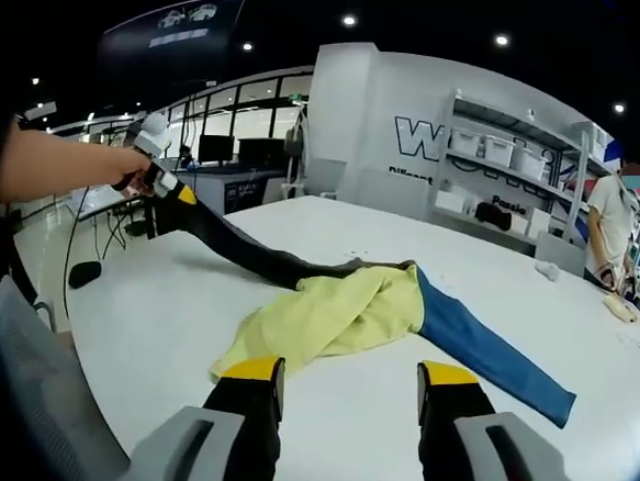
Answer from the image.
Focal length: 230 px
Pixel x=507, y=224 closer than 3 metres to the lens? yes
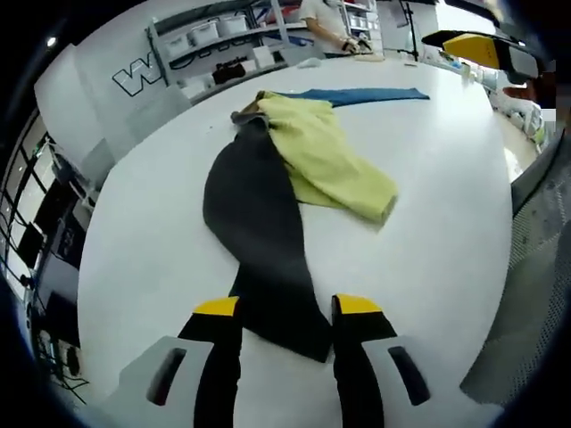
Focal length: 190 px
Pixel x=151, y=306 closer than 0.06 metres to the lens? no
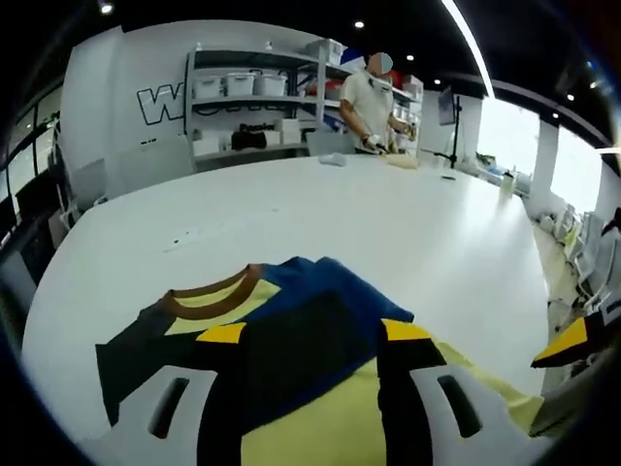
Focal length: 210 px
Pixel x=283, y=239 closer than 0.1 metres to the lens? no
